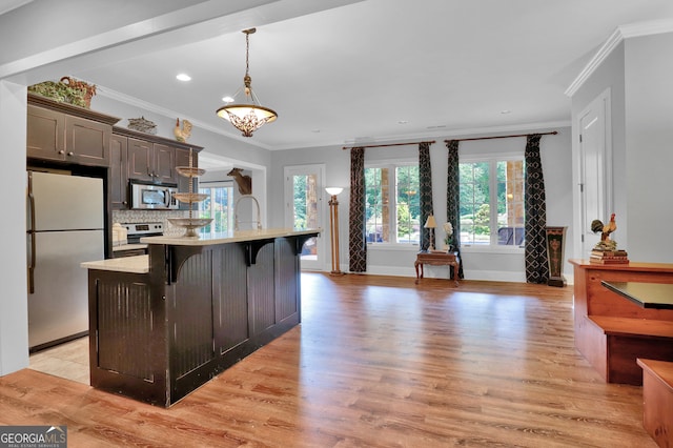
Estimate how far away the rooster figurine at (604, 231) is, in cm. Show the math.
Edge pixels: (613, 212), (613, 250)
Actual size: about 29.5 cm
Apparent size = 250 - 212 = 38 px
Focal length: about 350 px
Depth = focal length * actual size / apparent size = 350 * 29.5 / 38 = 271.7 cm
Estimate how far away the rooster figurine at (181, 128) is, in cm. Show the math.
Edge pixels: (185, 119), (179, 141)
Actual size: about 33.5 cm
Apparent size = sqrt((185 - 179)^2 + (141 - 119)^2) = 23 px
Depth = focal length * actual size / apparent size = 350 * 33.5 / 23 = 509.8 cm
